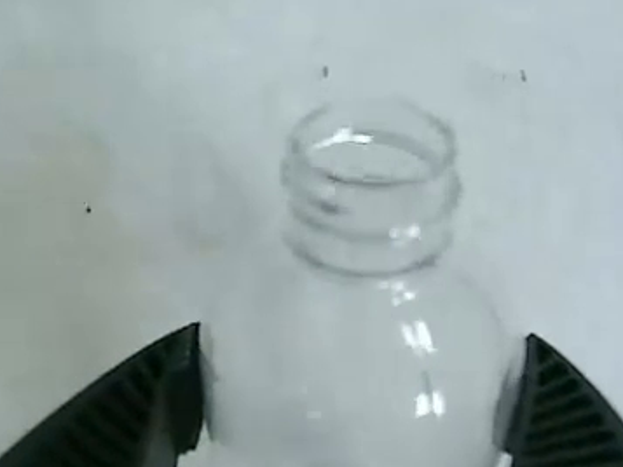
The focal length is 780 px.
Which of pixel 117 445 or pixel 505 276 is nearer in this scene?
pixel 117 445

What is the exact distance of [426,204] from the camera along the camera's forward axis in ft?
0.560

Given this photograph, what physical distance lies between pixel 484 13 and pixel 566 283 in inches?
2.51

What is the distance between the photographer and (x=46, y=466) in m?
0.099

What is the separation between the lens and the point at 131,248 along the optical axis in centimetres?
15.8

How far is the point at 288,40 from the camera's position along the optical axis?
16.1cm

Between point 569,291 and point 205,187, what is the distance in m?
0.088

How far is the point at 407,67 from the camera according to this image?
168 mm

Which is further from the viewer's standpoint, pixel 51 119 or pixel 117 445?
pixel 51 119

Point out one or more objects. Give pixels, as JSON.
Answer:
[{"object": "clear bottle", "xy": [372, 178]}]

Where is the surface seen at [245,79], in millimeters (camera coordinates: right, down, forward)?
(-14, -31, 160)

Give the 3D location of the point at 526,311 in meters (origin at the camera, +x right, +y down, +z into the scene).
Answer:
(0.049, 0.018, 0.183)

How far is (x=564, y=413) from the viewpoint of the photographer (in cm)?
11.4

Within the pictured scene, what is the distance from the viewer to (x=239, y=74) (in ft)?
0.522

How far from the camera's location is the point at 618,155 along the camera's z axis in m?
0.183

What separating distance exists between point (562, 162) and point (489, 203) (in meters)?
0.019
